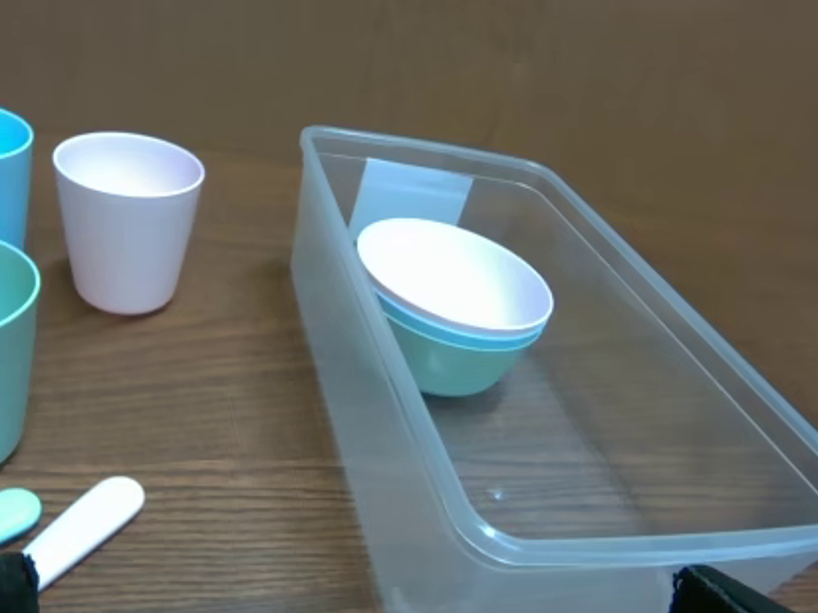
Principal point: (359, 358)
Compute the position of the white cup relative to the camera in centimetres. Axis convention: x forward, y left, z up.

(31.7, 11.7, 7.4)

